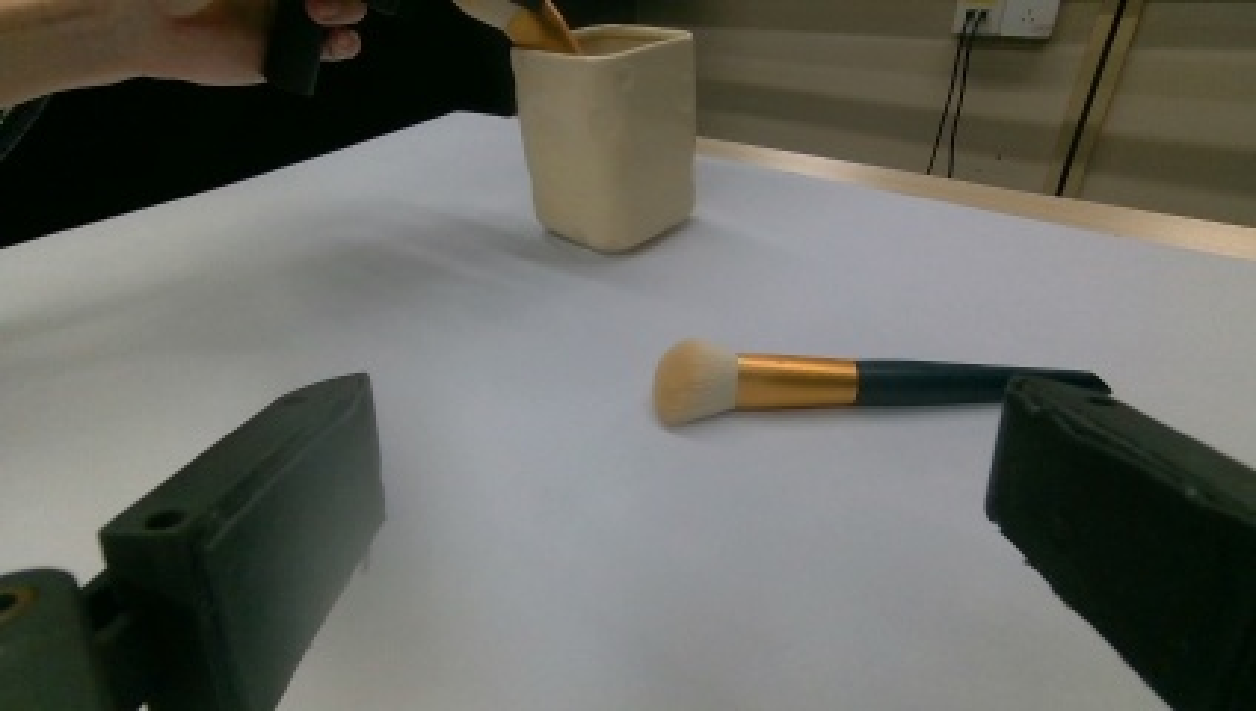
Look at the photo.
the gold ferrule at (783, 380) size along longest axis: 5 cm
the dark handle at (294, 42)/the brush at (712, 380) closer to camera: The brush
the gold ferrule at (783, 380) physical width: 2 cm
